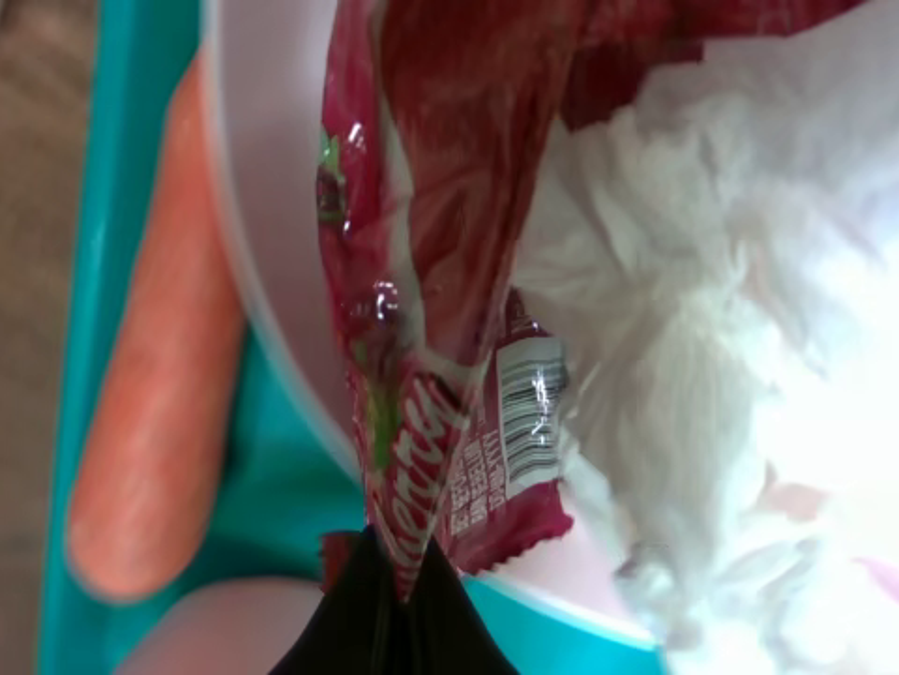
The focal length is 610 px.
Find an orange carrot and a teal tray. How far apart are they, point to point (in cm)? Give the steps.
Orange carrot: pixel (145, 490), depth ≈ 12.3 cm
Teal tray: pixel (291, 497), depth ≈ 15.3 cm
Difference in the image plane ≈ 2.6 cm
Depth difference = 15.3 - 12.3 = 3.0 cm
Distance = sqrt(difference in the image plane^2 + depth difference^2) = sqrt(2.6^2 + 3.0^2) = 4.0 cm
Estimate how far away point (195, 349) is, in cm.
10.9
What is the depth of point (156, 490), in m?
0.12
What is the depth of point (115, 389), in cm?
11.5
